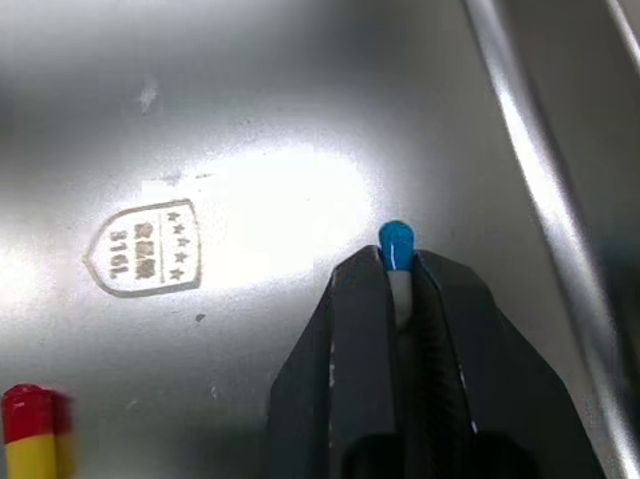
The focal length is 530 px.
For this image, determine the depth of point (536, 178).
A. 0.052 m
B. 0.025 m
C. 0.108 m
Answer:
C
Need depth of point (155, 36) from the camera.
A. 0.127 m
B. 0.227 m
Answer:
A
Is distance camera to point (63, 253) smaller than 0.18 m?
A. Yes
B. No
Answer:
A
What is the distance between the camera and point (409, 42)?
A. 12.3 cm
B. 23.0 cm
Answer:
A
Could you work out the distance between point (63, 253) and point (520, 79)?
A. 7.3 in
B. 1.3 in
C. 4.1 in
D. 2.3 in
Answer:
C
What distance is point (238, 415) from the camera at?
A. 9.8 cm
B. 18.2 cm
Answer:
A
